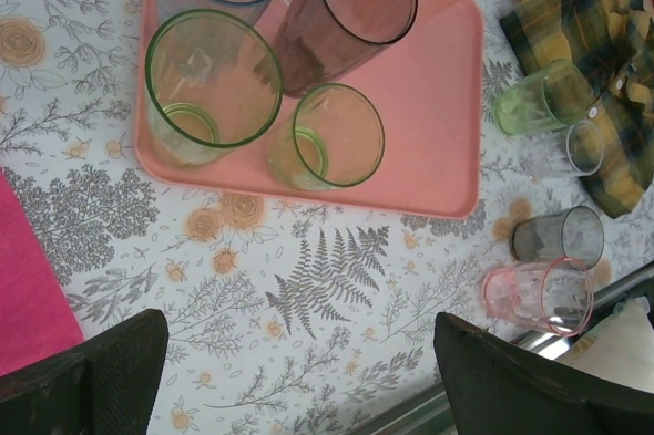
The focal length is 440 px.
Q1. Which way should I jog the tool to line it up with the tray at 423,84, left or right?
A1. Right.

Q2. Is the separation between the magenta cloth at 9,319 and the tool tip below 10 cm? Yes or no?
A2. No.

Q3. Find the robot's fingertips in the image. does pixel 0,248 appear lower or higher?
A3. Higher.

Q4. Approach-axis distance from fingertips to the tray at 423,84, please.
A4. 39.4 cm.

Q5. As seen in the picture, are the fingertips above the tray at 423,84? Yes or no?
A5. No.

